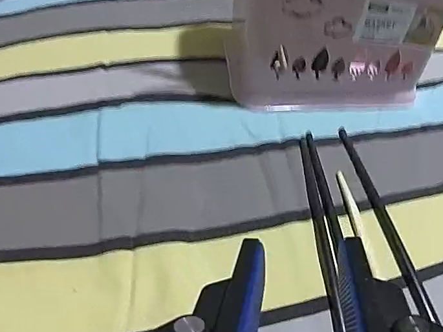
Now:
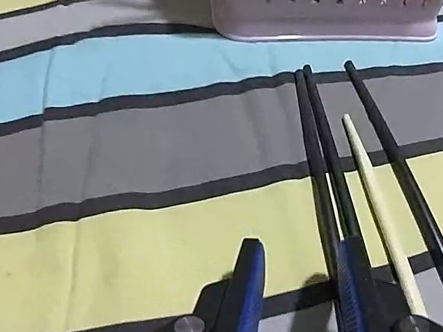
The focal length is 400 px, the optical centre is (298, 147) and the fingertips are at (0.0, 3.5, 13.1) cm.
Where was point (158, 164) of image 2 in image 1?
[195, 208]
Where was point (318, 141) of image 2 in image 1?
[317, 192]
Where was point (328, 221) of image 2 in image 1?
[324, 253]
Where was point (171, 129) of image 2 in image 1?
[204, 182]
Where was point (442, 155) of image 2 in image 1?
[414, 203]
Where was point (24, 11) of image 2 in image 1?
[68, 71]
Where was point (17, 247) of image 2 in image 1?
[82, 269]
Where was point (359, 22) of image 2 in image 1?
[350, 95]
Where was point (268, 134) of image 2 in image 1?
[278, 188]
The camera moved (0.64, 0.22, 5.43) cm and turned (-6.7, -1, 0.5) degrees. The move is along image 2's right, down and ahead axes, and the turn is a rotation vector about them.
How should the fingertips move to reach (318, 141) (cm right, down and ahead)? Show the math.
Same point in image 1: (317, 192)
Lens distortion: small
With the camera's turn undone = (317, 192) rotated by (6.7, 1, -0.5) degrees = (324, 145)
Shift in x = 324 - 318 = 6 px, too small to triangulate
Depth: about 17.7 cm
Right of the camera = (x - centre x) * depth / focal length = (318 - 298) * 17.7 / 400 = 0.9 cm
Down from the camera = (y - centre y) * depth / focal length = (141 - 147) * 17.7 / 400 = -0.3 cm
Offset = (right, down, depth) - fingertips = (0.9, -0.3, 17.7) - (0.0, 3.5, 13.1) = (0.9, -3.8, 4.6) cm
If I closed now, would that point be between the fingertips? no
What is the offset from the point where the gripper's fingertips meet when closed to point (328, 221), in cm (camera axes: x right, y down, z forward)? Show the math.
Same point in image 1: (324, 253)
Lens distortion: too large to triangulate
Depth: about 15.5 cm
Right of the camera = (x - centre x) * depth / focal length = (328 - 298) * 15.5 / 400 = 1.2 cm
Down from the camera = (y - centre y) * depth / focal length = (221 - 147) * 15.5 / 400 = 2.9 cm
Offset = (right, down, depth) - fingertips = (1.2, 2.9, 15.5) - (0.0, 3.5, 13.1) = (1.2, -0.6, 2.4) cm
If I closed now, would that point be between the fingertips? no
